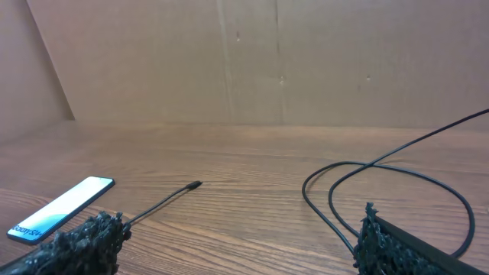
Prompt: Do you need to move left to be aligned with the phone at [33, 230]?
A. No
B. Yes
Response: B.

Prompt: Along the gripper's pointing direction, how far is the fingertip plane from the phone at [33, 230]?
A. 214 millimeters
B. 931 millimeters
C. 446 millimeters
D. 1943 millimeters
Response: A.

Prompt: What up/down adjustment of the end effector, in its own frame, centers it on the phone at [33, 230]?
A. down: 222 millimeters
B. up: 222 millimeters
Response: A.

